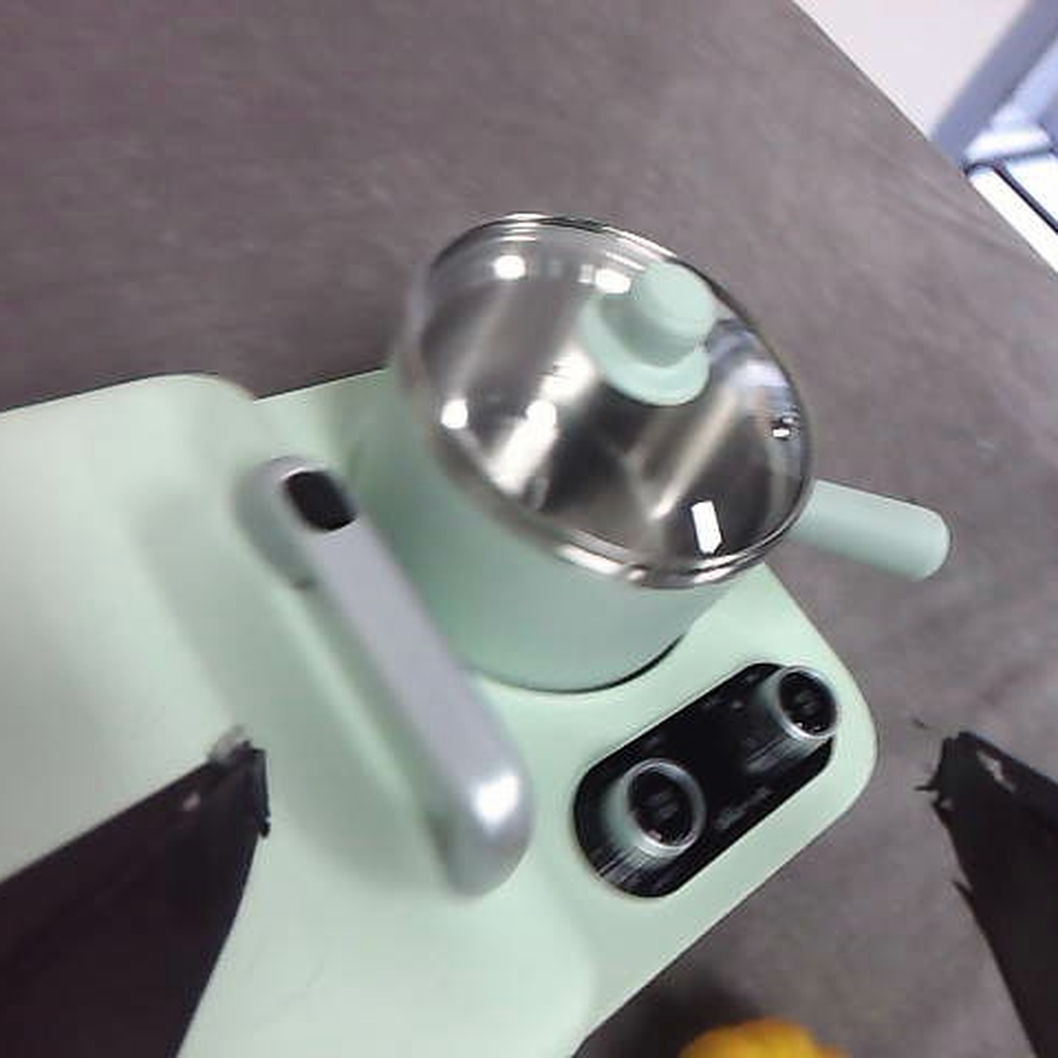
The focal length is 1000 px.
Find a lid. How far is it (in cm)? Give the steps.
Location: (598, 395)
Edges: (433, 264), (777, 539)
Size in pixels = sqrt((777 - 433)**2 + (539 - 264)**2) = 440 px
Actual size ~ 15.2 cm
Distance from the camera = focal length * actual size / size in pixels = 1000 * 15.2 / 440 = 34.5 cm
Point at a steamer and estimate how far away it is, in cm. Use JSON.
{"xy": [523, 585], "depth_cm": 31.9}
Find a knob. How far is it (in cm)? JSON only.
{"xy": [657, 338], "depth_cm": 32.5}
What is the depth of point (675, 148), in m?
0.741
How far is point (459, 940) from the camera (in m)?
0.281
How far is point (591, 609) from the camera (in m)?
0.328
